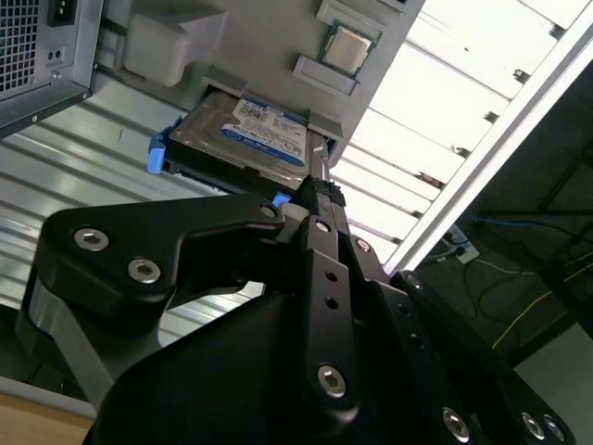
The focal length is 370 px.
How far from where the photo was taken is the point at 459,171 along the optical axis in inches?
14.79

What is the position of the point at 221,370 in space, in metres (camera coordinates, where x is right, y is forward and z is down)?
(-0.013, 0.065, 0.026)

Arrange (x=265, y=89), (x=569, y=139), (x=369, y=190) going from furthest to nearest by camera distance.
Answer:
(x=569, y=139) → (x=369, y=190) → (x=265, y=89)

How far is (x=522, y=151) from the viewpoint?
1.19 meters

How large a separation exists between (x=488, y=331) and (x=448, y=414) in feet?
6.06

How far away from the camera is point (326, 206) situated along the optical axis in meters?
0.14

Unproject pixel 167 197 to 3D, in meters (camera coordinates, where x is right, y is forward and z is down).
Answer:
(-0.141, 0.407, -0.026)

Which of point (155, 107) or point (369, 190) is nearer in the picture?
point (155, 107)

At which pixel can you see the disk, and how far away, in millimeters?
(250,135), 249 millimeters

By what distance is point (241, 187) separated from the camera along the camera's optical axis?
21.9cm

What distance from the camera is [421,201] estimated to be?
396 mm

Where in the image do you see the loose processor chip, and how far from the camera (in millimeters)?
[347, 45], 300 millimeters

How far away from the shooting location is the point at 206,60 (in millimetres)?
321

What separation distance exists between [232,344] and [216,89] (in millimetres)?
270

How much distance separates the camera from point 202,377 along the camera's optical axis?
62 mm

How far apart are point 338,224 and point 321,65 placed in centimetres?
22.2

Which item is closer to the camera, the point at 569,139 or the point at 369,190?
the point at 369,190

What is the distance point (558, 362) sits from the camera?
62.32 inches

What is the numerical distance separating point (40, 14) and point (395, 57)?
0.27 metres
